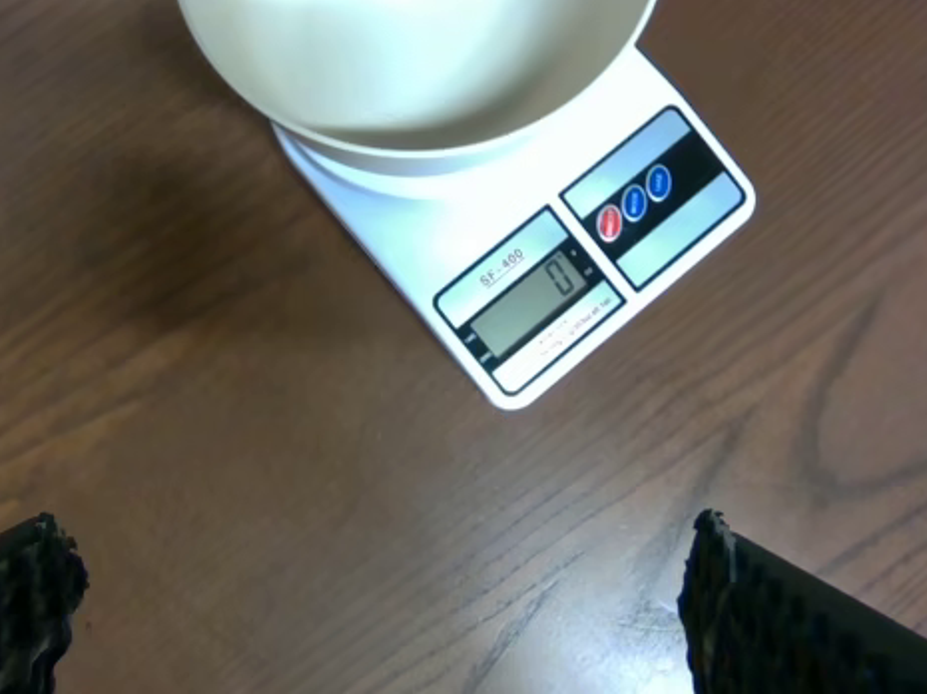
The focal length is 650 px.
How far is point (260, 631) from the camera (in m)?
0.29
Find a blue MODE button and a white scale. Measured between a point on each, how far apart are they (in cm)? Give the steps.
Blue MODE button: pixel (656, 176), depth: about 28.9 cm
White scale: pixel (529, 246), depth: about 28.6 cm
Difference in the image plane: about 6.6 cm
Depth difference = 28.9 - 28.6 = 0.3 cm
Straight-line distance = sqrt(difference in the image plane^2 + depth difference^2) = sqrt(6.6^2 + 0.3^2) = 6.6 cm
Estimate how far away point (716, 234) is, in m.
0.29
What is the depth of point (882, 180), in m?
0.30
